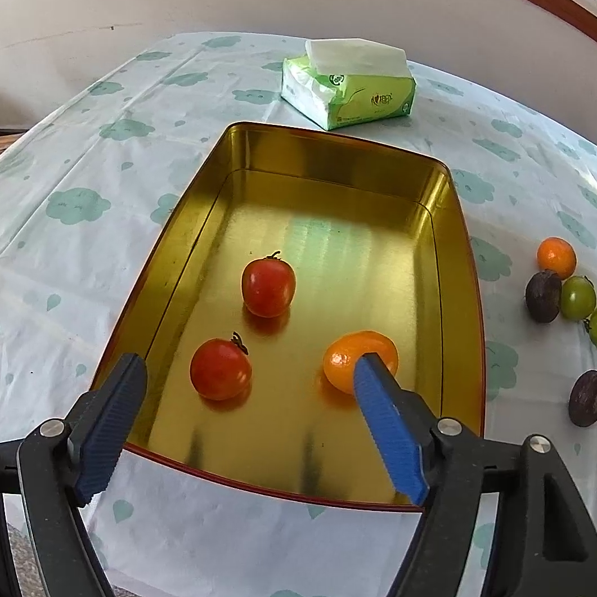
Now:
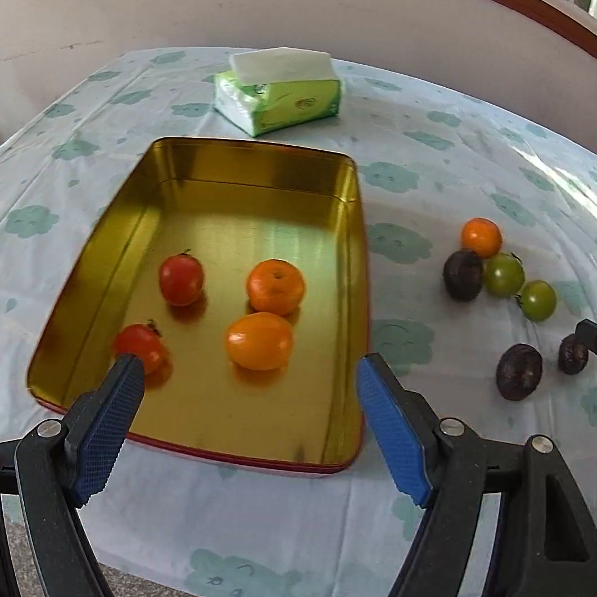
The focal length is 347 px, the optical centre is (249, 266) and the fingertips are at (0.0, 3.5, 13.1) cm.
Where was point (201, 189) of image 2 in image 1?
[276, 183]
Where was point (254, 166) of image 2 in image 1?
[336, 162]
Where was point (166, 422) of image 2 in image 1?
[248, 455]
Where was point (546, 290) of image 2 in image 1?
out of view
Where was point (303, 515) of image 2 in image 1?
[390, 553]
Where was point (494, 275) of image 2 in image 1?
[570, 298]
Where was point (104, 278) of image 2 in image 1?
[172, 278]
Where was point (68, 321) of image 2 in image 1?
[133, 327]
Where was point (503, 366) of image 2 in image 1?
[577, 392]
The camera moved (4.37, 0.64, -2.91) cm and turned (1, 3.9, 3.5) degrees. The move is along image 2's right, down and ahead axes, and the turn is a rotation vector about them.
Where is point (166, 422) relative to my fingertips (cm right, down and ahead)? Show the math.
Match in image 1: (248, 455)
Lens distortion: too large to triangulate
Depth by eye ≈ 18.7 cm
Right of the camera ≈ -5.0 cm
Down from the camera ≈ 9.3 cm
From the fingertips = (right, down, depth) - fingertips = (-5.0, 9.3, 18.7) - (0.0, 3.5, 13.1) = (-5.0, 5.8, 5.6) cm
Would the fingertips close on that exact spot? no
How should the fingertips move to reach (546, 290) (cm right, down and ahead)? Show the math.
Match in image 1: out of view, so can't triangulate
Depth by eye ≈ 20.7 cm
Right of the camera ≈ 24.4 cm
Down from the camera ≈ 2.0 cm
From the fingertips = (right, down, depth) - fingertips = (24.4, 2.0, 20.7) - (0.0, 3.5, 13.1) = (24.4, -1.5, 7.6) cm
Would the fingertips close on that exact spot? no
